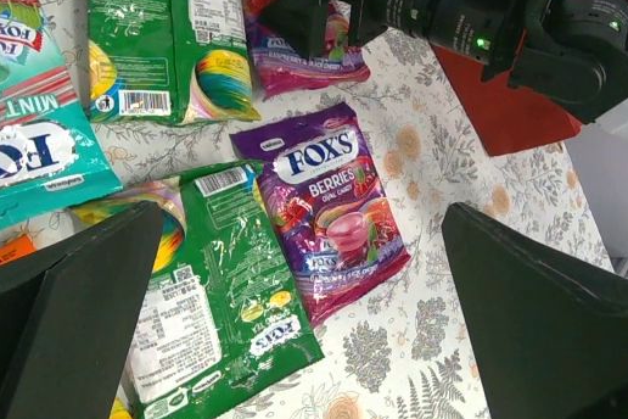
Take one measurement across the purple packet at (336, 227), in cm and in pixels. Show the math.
True size: about 17.0 cm
Edge pixels: (290, 119), (365, 293)
Size in the image = sqrt((365 - 290)^2 + (293 - 119)^2) = 189 px
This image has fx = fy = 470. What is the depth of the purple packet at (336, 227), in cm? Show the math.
Depth = focal length * true size / size in the image = 470 * 17.0 / 189 = 42.3 cm
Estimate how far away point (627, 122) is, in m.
0.32
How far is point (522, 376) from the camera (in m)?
0.10
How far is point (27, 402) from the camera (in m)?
0.08
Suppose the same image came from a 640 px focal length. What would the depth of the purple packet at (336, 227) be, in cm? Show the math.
Depth = focal length * true size / size in the image = 640 * 17.0 / 189 = 57.6 cm
